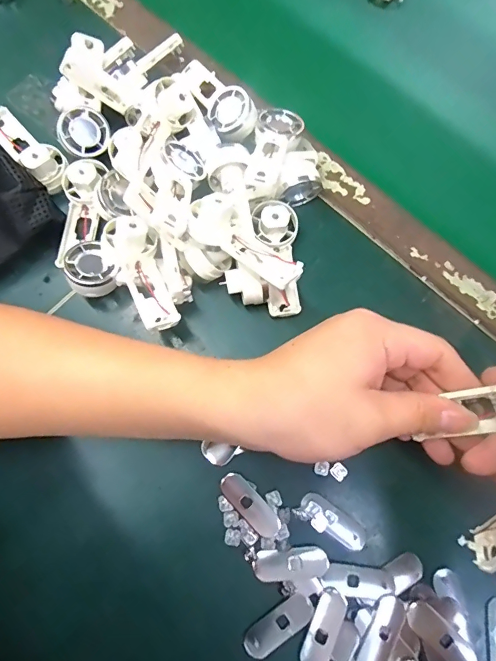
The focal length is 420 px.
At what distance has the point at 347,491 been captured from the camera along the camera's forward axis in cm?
31.3

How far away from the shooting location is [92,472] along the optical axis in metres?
0.314

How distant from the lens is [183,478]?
315 mm

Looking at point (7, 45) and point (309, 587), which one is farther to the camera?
point (7, 45)

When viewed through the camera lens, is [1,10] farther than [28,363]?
Yes

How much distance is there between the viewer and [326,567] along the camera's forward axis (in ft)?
0.980

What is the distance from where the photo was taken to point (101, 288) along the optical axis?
12.40 inches

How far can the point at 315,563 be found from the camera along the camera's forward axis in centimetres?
30.0

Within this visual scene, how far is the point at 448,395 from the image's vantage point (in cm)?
24.4

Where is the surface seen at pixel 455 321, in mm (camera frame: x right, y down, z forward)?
(166, -8, 335)

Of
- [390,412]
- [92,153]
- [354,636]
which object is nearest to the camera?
[390,412]

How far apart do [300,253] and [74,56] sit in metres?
0.237

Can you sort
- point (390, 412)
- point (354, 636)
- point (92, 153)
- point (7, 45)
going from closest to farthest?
point (390, 412), point (354, 636), point (92, 153), point (7, 45)

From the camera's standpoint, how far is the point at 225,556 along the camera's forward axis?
0.988 ft

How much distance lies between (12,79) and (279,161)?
10.62 inches

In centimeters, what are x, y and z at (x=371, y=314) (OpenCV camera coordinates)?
(7.1, -1.0, 24.1)

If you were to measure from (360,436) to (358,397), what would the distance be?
0.85 inches

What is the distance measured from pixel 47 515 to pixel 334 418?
223mm

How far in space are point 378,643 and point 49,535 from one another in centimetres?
23.4

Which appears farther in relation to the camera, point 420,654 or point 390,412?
point 420,654

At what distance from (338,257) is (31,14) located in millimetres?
376

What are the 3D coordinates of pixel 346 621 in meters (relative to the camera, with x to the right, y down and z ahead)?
(0.065, 0.192, 0.292)

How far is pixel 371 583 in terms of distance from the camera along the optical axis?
0.976ft
